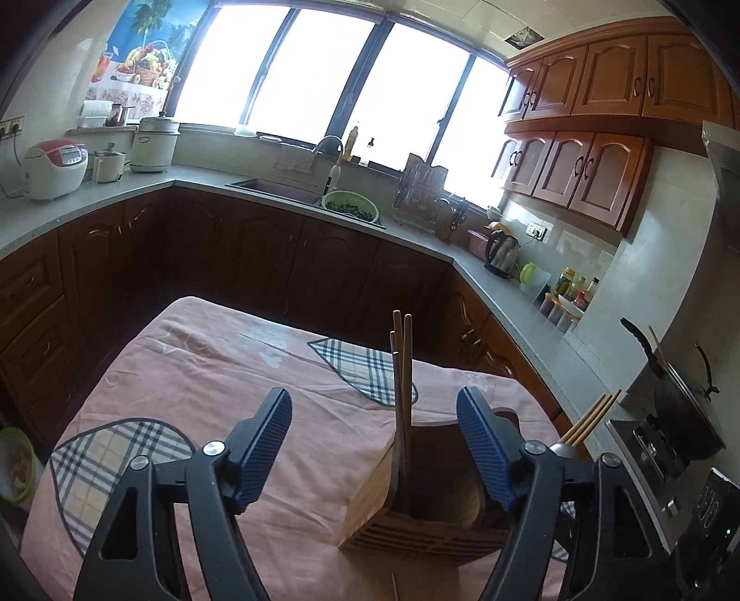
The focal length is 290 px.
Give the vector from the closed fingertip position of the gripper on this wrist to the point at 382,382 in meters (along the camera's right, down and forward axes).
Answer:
(0.018, 0.067, 0.311)

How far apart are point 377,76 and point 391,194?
88.3 centimetres

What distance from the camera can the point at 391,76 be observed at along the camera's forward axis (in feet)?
4.676

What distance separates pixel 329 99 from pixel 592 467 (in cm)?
205.4

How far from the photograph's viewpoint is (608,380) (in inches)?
27.59

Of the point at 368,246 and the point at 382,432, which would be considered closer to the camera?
the point at 382,432

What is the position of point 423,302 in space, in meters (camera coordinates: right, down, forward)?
(0.260, -0.074, 1.418)

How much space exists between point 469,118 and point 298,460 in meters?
2.216

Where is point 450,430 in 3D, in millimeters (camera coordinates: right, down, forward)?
(55, 78, 183)

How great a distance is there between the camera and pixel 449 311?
1242mm

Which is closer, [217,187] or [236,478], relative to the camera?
[236,478]

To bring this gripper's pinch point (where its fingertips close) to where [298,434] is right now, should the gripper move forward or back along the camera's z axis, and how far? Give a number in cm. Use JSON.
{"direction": "forward", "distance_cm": 17.4}

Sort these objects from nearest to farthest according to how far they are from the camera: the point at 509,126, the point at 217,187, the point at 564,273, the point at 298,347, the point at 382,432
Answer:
the point at 382,432 < the point at 298,347 < the point at 217,187 < the point at 564,273 < the point at 509,126

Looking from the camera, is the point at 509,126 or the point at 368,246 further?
the point at 509,126

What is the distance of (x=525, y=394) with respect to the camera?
53.4 centimetres

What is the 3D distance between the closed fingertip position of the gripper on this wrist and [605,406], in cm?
22.3

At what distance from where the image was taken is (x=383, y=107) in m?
1.537

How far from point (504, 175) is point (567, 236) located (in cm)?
60.5

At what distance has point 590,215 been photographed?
2.843 ft

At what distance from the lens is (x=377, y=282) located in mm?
1345

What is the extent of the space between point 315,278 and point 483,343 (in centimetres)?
78.6

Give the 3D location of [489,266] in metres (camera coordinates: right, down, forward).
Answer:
(0.637, -0.276, 1.457)

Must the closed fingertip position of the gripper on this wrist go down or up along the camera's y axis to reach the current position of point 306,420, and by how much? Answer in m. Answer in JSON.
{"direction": "down", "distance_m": 0.091}

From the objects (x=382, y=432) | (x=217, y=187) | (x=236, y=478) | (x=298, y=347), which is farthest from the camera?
(x=217, y=187)

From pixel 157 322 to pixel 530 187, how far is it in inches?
67.42

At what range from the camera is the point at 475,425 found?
96 millimetres

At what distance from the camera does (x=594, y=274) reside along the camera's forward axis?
3.506ft
